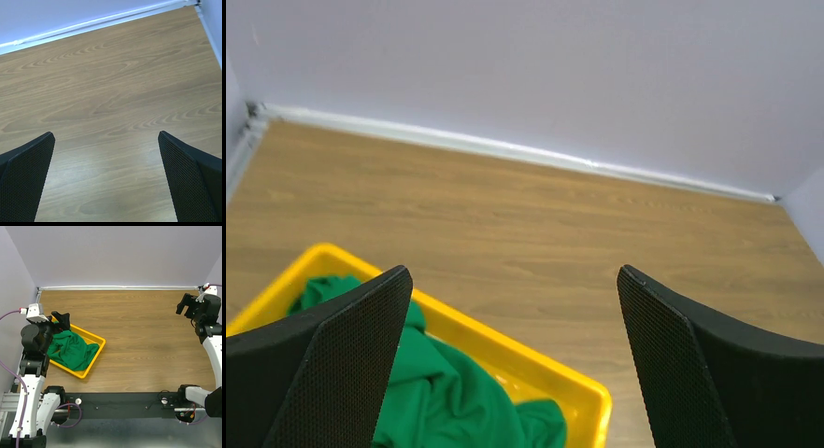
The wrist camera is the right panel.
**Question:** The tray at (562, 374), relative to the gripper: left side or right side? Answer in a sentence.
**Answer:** The lateral correction needed for the tray at (562, 374) is to the right.

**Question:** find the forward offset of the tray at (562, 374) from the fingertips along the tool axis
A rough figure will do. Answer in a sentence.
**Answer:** Moving straight along its axis, the tool tip reaches the level of the tray at (562, 374) after 2 in.

